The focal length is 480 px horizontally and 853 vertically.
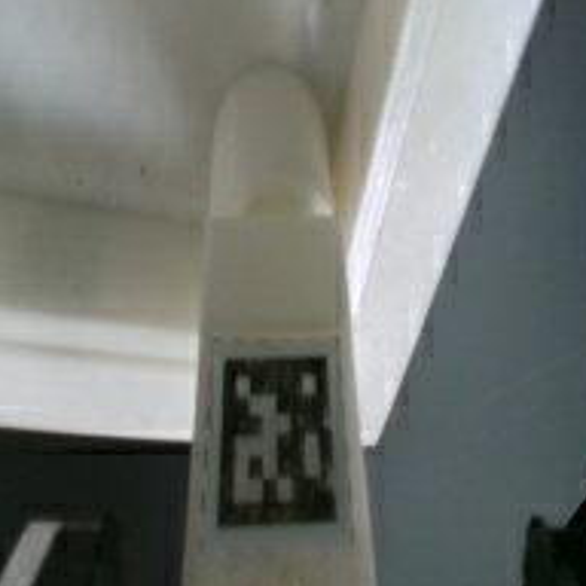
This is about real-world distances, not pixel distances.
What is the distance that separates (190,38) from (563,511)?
0.242 meters

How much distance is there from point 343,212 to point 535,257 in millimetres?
88

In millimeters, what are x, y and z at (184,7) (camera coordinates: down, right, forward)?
(-40, -27, 121)

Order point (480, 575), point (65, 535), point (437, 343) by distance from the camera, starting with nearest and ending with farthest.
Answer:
1. point (65, 535)
2. point (437, 343)
3. point (480, 575)

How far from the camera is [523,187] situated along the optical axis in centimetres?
16.0

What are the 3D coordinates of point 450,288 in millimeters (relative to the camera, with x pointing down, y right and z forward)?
(-1, 58, 178)

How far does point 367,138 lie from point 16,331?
0.095 meters

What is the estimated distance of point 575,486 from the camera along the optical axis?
0.250m

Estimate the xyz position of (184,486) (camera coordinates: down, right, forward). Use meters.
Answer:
(0.050, -0.049, 0.219)

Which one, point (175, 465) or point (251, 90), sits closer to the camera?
point (251, 90)

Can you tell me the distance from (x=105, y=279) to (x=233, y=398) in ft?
0.204

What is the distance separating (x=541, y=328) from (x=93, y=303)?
6.49 inches

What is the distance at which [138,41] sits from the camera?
0.405ft

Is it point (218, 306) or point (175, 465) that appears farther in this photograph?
point (175, 465)

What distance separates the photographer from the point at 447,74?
10.3 cm

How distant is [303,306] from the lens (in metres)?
0.099

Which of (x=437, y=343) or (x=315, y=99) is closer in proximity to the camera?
(x=315, y=99)

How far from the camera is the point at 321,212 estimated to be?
0.118m

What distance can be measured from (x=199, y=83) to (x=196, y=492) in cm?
7.0

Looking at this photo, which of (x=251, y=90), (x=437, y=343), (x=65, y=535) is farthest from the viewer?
(x=437, y=343)

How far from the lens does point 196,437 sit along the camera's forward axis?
3.46 inches

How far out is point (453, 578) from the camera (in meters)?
0.285

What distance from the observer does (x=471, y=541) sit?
266 millimetres
